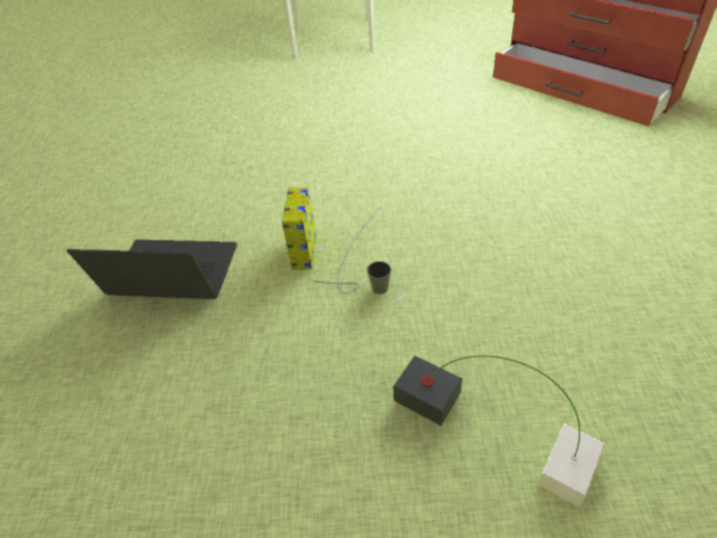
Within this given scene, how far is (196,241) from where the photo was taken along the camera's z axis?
1.724 m

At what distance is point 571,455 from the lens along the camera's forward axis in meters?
1.103

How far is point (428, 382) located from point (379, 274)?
0.406m

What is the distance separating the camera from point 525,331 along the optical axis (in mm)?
1406

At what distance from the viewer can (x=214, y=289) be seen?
1570mm

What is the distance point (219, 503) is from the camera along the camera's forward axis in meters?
1.148

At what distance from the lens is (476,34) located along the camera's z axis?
2.683 m

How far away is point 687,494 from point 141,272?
139.7 cm

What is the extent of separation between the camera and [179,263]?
141.9 cm

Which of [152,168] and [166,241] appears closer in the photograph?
[166,241]

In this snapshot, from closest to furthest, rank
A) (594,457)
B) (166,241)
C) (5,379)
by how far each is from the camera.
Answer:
1. (594,457)
2. (5,379)
3. (166,241)

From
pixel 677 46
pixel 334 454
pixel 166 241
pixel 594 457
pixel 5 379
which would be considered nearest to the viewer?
pixel 594 457

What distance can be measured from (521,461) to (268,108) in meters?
1.760

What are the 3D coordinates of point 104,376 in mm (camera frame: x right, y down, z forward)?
(-662, 279, 1399)

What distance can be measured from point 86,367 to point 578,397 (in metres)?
1.250

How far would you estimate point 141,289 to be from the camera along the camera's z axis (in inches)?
61.11

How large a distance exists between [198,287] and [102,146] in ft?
3.474

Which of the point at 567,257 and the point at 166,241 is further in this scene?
the point at 166,241

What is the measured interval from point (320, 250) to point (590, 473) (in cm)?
95.4

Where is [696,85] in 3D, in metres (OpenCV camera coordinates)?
(1.384, -0.750, 2.198)

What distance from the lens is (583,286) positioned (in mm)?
1498

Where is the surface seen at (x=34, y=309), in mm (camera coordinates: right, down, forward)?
(-956, 120, 1581)
